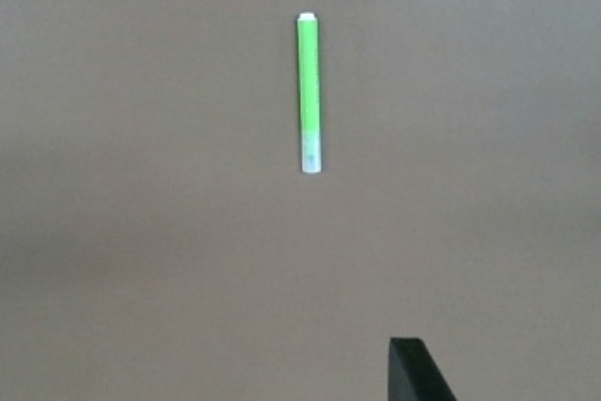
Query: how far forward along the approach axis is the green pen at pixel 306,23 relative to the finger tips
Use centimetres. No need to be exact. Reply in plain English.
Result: It's 39 centimeters.
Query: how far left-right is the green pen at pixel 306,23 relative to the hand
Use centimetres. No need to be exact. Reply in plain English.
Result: From here, 7 centimeters right.
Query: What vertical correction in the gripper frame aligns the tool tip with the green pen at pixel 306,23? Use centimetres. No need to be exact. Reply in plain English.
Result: Shift 9 centimeters up.
